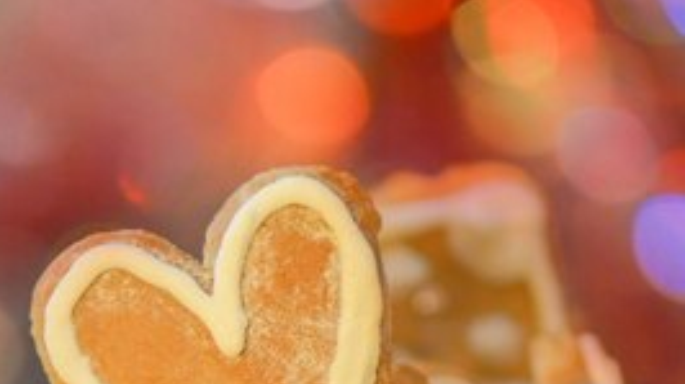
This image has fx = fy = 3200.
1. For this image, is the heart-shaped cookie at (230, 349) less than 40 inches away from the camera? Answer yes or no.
Yes
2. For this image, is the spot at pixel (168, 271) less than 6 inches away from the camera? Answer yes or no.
No
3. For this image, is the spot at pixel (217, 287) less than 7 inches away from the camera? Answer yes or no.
No
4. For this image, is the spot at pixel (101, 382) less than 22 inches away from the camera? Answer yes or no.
Yes
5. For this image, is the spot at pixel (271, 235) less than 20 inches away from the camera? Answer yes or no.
Yes
